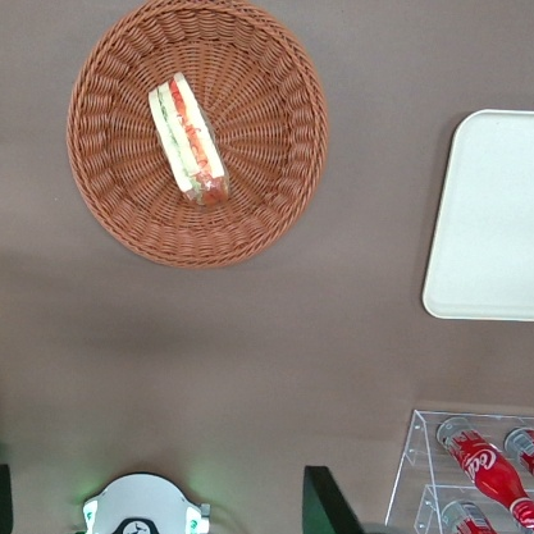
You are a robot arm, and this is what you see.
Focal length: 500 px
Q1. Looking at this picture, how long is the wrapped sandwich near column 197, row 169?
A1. 14.4 cm

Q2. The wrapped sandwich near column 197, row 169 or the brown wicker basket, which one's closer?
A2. the wrapped sandwich

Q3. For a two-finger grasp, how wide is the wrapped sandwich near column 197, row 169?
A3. 5.0 cm

